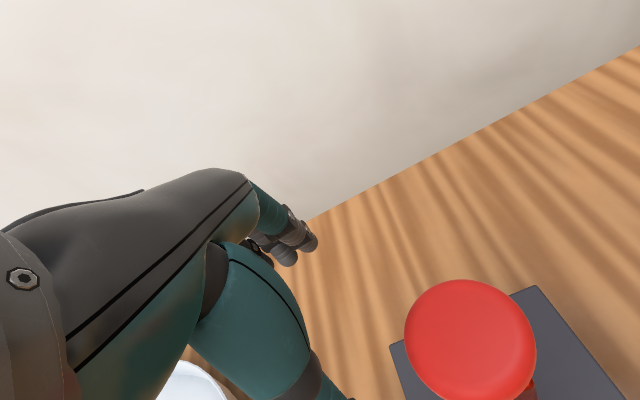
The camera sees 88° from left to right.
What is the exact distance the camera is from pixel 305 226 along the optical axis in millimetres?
202

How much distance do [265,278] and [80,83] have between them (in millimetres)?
825

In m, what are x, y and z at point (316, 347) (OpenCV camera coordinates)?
(-0.003, 0.134, 0.302)

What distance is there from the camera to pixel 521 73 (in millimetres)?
863

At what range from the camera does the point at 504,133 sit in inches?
13.73

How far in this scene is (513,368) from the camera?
0.249 ft

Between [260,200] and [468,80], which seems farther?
[468,80]

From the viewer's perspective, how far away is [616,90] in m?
0.315

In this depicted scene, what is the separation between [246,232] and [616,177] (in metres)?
0.303

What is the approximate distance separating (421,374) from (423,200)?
27.7cm

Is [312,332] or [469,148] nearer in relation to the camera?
[312,332]

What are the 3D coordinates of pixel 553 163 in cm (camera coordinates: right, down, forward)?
(21.0, -3.3, 30.0)

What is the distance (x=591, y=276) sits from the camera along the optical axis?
233mm

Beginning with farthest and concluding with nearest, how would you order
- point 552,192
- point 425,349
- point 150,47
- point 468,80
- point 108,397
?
1. point 468,80
2. point 150,47
3. point 552,192
4. point 425,349
5. point 108,397

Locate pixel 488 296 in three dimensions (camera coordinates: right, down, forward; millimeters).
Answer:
(44, 25, 88)

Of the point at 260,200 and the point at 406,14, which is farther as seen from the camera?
the point at 406,14

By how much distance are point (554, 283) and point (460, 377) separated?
21.3cm

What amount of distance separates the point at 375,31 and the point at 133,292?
0.794 metres

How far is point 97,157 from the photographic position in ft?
2.672

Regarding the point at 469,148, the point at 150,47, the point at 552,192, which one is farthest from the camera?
the point at 150,47

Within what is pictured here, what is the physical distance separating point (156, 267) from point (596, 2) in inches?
42.86

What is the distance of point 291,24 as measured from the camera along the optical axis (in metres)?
0.697

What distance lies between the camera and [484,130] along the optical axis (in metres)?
0.365
